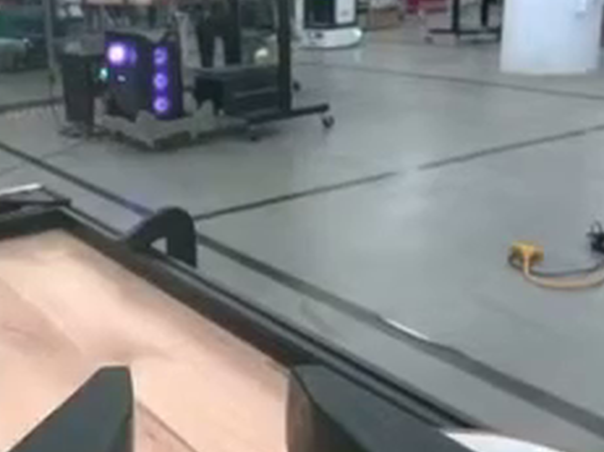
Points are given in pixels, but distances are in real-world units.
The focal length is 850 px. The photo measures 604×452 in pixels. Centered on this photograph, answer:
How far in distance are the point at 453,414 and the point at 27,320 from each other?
311 mm

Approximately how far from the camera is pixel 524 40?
19.035 ft

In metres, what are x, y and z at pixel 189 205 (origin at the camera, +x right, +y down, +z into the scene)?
(-0.519, -0.096, 3.865)

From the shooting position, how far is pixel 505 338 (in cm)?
263.0

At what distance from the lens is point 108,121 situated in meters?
5.089

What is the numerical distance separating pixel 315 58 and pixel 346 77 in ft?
1.250

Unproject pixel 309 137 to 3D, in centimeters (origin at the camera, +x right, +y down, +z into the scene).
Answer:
(2.4, -51.1, 502.9)

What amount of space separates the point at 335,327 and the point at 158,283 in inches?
80.86

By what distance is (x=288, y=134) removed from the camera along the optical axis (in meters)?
5.101

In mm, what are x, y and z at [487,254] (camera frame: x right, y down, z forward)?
(652, 107, 3286)

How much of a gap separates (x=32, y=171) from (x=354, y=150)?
1.738 meters

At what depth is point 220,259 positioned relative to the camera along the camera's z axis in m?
3.212

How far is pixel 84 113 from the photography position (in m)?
5.180

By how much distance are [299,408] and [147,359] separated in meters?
0.458

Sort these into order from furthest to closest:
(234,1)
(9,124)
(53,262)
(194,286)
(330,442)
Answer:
(9,124), (234,1), (53,262), (194,286), (330,442)

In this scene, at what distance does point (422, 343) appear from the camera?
259.5 cm

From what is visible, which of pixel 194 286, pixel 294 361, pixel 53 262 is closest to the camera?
pixel 294 361

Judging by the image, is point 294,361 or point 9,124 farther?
point 9,124

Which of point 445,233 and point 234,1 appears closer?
point 445,233

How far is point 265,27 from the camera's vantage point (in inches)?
204.32

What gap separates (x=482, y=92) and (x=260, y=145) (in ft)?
5.635

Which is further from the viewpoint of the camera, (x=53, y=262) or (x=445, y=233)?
(x=445, y=233)

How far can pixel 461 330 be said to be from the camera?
268.0 centimetres
